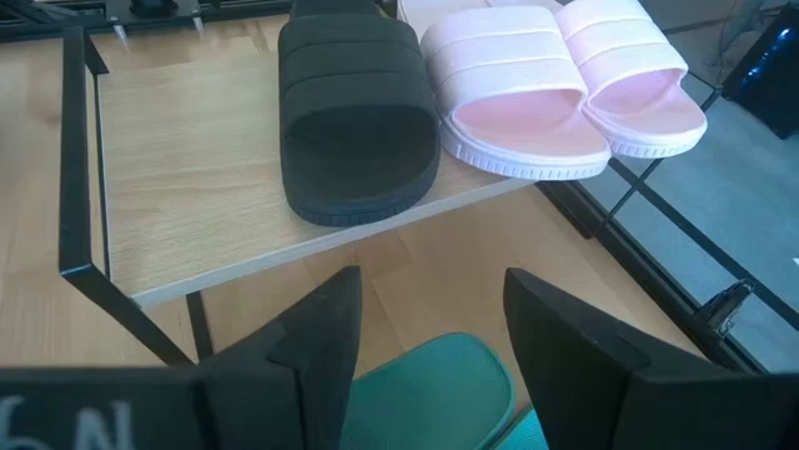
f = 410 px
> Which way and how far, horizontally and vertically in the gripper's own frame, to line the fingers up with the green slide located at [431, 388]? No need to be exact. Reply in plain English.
To line the gripper up with the green slide located at [431, 388] in its own frame, it should move 1 centimeter to the right and 16 centimeters down.
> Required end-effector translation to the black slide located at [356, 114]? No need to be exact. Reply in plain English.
3 centimeters to the left, 3 centimeters up and 13 centimeters forward, relative to the hand.
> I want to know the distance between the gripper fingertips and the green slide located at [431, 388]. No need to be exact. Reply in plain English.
21 centimeters.
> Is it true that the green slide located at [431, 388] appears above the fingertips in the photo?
No.
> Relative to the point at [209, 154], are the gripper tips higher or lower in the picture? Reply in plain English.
The gripper tips are lower in the picture.
